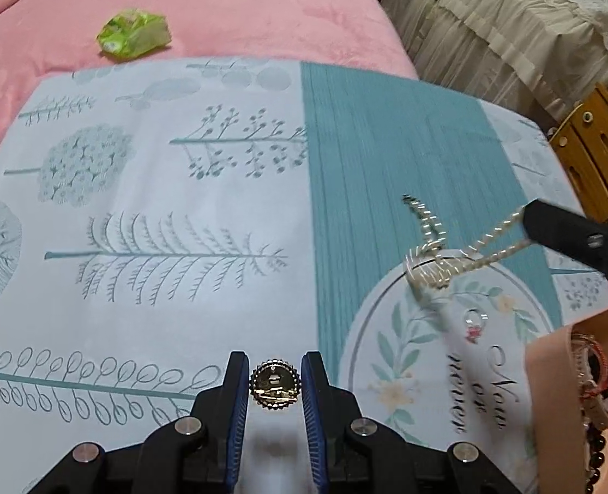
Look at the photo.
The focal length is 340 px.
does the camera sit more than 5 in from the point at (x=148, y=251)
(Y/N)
Y

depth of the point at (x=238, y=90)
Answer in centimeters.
Its depth is about 28.5 cm.

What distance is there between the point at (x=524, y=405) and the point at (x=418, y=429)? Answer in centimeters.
Roughly 9.8 cm in a straight line.

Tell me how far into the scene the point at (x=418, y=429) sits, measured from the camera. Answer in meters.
Roughly 0.171 m.

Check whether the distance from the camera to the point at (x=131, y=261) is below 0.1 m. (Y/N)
N

